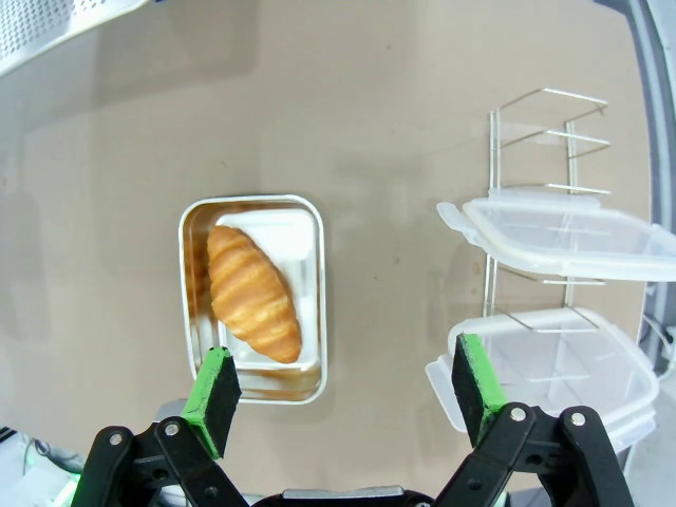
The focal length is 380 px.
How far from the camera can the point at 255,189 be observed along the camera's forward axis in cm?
36.0

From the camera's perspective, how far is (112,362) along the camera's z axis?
40.1cm

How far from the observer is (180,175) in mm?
363

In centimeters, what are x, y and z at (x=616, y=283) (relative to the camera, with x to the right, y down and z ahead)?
(30.8, 2.3, 34.7)

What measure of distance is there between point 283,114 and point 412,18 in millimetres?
164

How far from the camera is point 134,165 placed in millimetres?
364

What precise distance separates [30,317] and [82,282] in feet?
0.428

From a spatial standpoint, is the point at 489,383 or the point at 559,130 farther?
the point at 559,130

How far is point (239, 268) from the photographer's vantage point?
336mm

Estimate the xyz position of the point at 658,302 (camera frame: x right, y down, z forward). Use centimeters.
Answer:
(130.0, 16.3, 116.5)

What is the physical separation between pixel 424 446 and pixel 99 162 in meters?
0.485

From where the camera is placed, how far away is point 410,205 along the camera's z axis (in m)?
0.353

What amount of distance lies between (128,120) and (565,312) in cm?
50.8

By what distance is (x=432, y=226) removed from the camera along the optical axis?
35.4 cm

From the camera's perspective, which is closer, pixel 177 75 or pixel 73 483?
pixel 177 75

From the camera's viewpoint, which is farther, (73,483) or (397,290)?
(73,483)

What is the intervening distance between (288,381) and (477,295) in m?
0.208

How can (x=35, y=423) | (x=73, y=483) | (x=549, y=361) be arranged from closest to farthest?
(x=549, y=361) → (x=35, y=423) → (x=73, y=483)

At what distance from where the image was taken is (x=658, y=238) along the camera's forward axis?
237 millimetres

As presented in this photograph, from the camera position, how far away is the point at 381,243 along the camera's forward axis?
36.0cm

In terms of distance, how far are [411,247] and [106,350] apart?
37.3cm

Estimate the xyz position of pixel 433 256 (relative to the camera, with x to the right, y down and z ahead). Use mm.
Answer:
(90, -6, 358)

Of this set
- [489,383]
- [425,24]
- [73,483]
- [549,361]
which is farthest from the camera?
[73,483]
